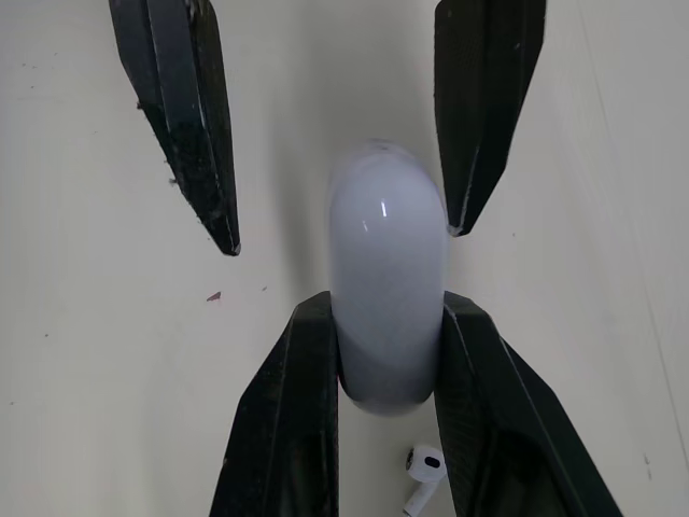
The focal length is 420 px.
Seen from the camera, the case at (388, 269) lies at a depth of 6.8 cm.
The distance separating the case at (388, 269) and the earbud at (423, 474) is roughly 12.0 cm.
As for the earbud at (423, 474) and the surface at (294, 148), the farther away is the surface at (294, 148).
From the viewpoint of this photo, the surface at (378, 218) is 6.8 cm away.
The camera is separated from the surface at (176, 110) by 7.3 cm.
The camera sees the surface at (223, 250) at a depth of 8.2 cm.
